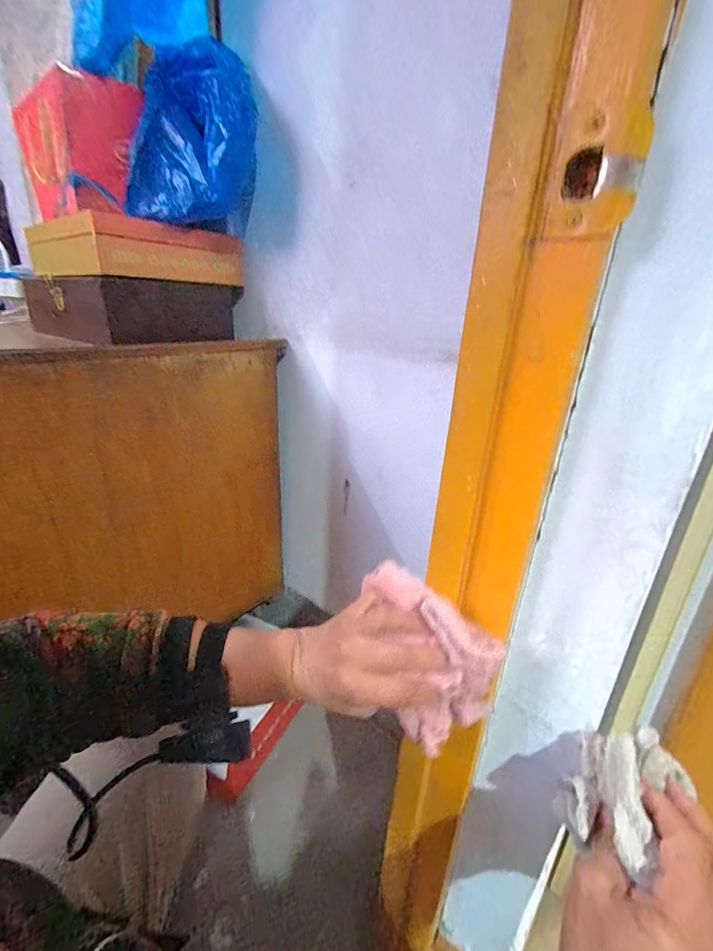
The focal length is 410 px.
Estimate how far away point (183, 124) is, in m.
0.533
